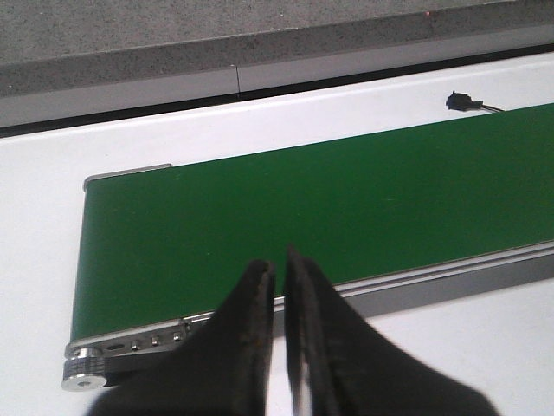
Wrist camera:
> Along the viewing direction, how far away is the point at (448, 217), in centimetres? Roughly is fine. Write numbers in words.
Thirty-five centimetres
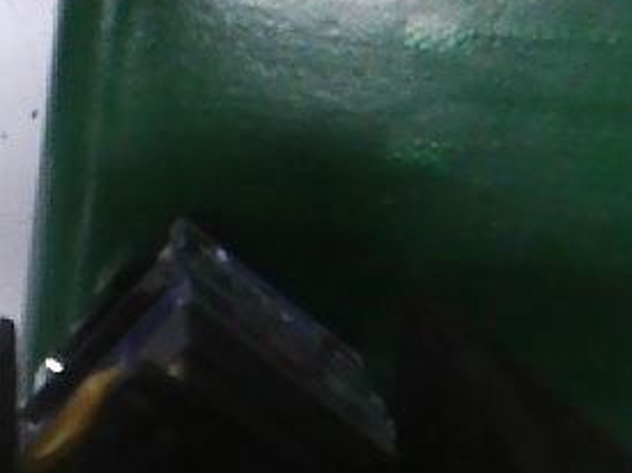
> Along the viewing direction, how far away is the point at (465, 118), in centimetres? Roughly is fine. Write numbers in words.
Fifteen centimetres
